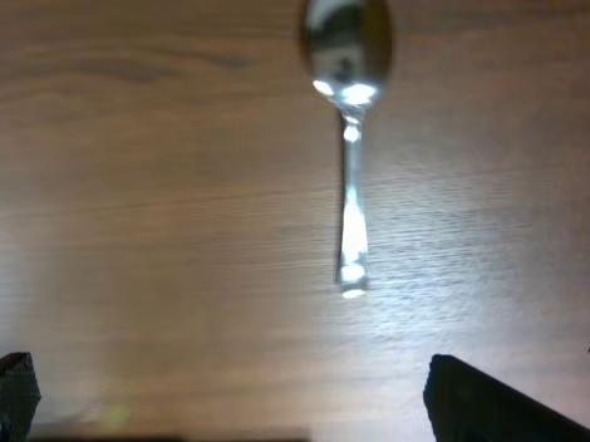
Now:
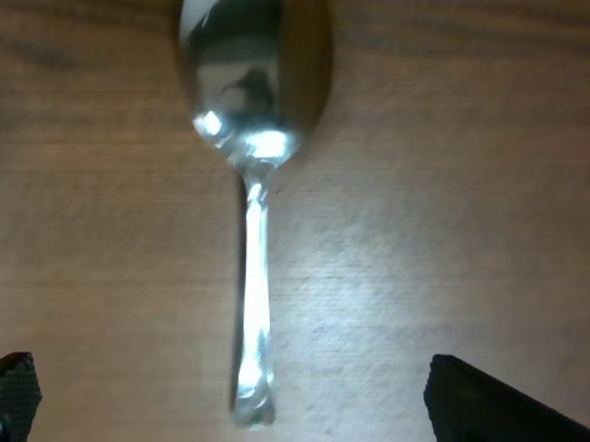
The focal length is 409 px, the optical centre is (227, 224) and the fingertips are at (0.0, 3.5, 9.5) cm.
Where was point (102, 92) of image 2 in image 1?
[259, 77]
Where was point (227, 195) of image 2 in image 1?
[332, 131]
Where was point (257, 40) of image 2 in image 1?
[348, 34]
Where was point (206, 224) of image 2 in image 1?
[318, 152]
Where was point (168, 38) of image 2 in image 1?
[296, 39]
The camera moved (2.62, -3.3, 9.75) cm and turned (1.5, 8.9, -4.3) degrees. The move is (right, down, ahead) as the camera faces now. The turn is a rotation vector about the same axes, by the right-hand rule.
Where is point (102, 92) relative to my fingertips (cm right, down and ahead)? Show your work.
Match in image 1: (259, 77)
Lens distortion: small
Without the rotation = (259, 77) rotated by (-1.5, -8.9, 4.3) degrees = (206, 90)
Shift in x = 206 - 102 = 104 px
Pixels from centre = 206 - 227 = -21 px
Depth = (focal length * move right - pixels from centre * move ahead) / shift = (409 * 2.62 - (-21) * 9.75) / 104 = (1071.58 - (-204.75)) / 104 = 1276.33 / 104 = 12.3 cm
Right of the camera = (x - centre x) * depth / focal length = (102 - 227) * 12.3 / 409 = -3.8 cm
Down from the camera = (y - centre y) * depth / focal length = (92 - 224) * 12.3 / 409 = -4.0 cm
Offset = (right, down, depth) - fingertips = (-3.8, -4.0, 12.3) - (0.0, 3.5, 9.5) = (-3.8, -7.5, 2.8) cm
Between the fingers? no
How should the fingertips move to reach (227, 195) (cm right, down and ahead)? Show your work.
Match in image 1: (332, 131)
Lens distortion: small
Without the rotation = (332, 131) rotated by (-1.5, -8.9, 4.3) degrees = (272, 150)
Shift in x = 272 - 227 = 45 px
Pixels from centre = 272 - 227 = 45 px
Depth = (focal length * move right - pixels from centre * move ahead) / shift = (409 * 2.62 - 45 * 9.75) / 45 = (1071.58 - 438.75) / 45 = 632.83 / 45 = 14.1 cm
Right of the camera = (x - centre x) * depth / focal length = (227 - 227) * 14.1 / 409 = 0.0 cm
Down from the camera = (y - centre y) * depth / focal length = (195 - 224) * 14.1 / 409 = -1.0 cm
Offset = (right, down, depth) - fingertips = (0.0, -1.0, 14.1) - (0.0, 3.5, 9.5) = (0.0, -4.5, 4.6) cm
Between the fingers? no
